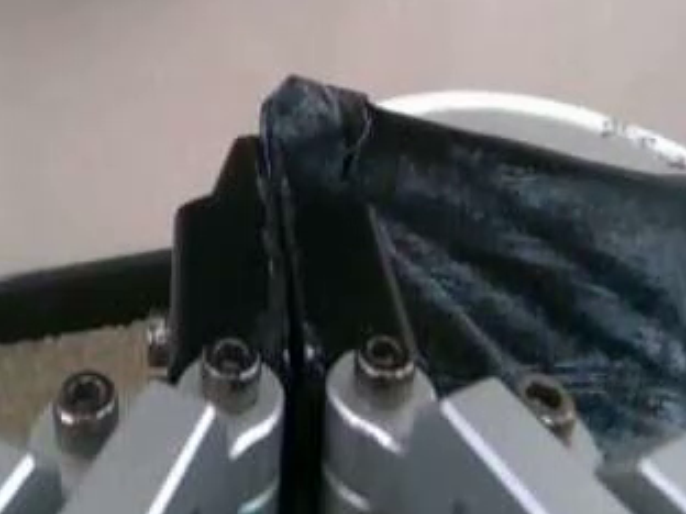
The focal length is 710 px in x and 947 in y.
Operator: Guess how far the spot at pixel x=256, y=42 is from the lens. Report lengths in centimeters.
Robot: Roughly 52.2 cm.
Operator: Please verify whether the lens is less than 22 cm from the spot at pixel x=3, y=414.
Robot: no
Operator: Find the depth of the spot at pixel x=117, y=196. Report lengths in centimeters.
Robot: 53.3 cm from the camera.
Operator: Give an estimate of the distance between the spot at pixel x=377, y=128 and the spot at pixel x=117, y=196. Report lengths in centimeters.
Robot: 44.3 cm or so.
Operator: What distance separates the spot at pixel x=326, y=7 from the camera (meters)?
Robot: Depth: 0.535 m.
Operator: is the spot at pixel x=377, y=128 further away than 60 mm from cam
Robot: yes
